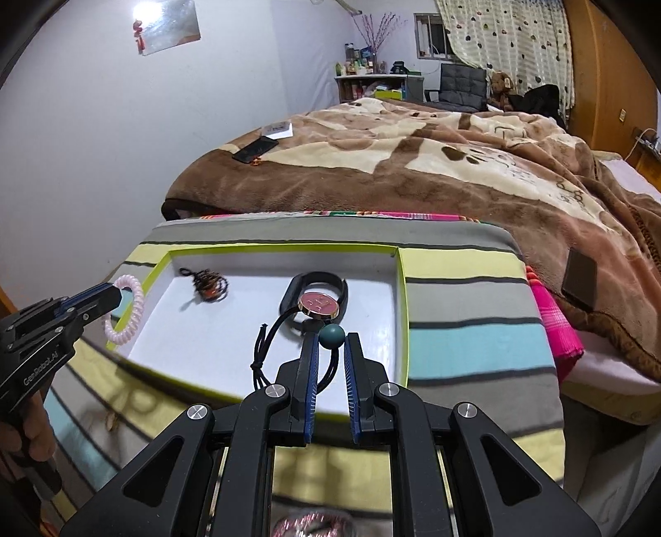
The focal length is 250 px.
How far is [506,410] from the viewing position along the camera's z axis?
0.434ft

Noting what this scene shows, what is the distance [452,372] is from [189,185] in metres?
0.808

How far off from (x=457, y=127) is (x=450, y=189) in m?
0.617

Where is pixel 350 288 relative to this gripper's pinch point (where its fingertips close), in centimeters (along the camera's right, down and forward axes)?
(1.9, -2.6, 10.9)

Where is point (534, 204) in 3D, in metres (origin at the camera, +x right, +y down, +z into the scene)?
(0.455, -0.162, 0.406)

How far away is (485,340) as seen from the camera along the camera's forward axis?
177 millimetres

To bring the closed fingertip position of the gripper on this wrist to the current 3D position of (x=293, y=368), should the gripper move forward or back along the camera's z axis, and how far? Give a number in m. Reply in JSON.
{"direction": "back", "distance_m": 0.039}

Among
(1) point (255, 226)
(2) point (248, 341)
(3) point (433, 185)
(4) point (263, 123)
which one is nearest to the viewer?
(2) point (248, 341)

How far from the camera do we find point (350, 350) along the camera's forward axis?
99 millimetres

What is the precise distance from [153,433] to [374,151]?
766mm

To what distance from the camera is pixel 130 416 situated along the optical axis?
158 mm

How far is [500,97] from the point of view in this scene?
134.0 cm

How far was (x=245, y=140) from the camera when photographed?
0.793 metres

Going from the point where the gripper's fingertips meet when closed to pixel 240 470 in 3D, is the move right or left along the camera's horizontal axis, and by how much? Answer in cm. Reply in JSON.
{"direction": "left", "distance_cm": 2.1}

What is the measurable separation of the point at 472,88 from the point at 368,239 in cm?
227.9

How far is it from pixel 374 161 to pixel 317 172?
0.528 ft

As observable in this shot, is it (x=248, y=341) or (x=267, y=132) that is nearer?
(x=248, y=341)

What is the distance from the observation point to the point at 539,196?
0.423 meters

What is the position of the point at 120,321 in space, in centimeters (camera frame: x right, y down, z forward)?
(-22.3, 4.7, 20.1)

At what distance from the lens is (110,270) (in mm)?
1087

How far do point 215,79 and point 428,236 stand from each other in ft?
5.497

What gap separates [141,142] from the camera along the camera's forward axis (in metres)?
0.963

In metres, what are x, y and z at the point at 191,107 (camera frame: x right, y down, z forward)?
(-0.820, -1.013, 1.097)

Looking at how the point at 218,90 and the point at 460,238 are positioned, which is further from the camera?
the point at 218,90

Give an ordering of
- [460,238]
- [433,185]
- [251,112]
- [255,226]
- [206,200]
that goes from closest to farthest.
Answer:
[460,238] → [255,226] → [433,185] → [206,200] → [251,112]

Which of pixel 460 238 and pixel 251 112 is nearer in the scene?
pixel 460 238

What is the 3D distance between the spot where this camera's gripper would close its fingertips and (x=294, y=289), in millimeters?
101
